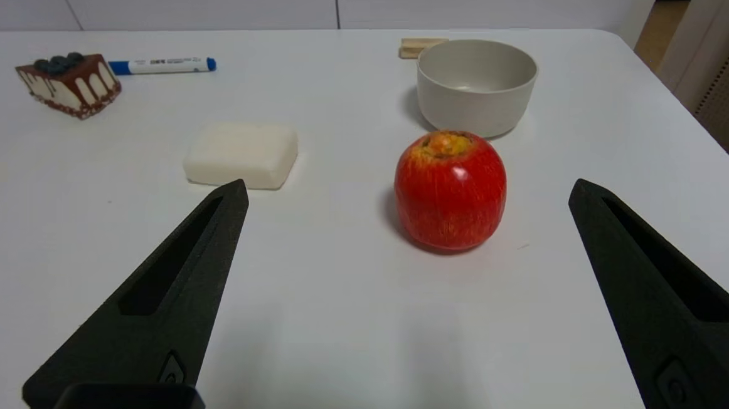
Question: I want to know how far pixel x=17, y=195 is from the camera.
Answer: 35 cm

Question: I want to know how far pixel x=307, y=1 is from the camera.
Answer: 60 cm

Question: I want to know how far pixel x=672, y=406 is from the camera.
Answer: 8 cm

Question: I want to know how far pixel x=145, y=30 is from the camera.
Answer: 65 cm

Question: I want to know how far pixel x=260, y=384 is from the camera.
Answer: 22 cm

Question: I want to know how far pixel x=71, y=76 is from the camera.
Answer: 43 cm

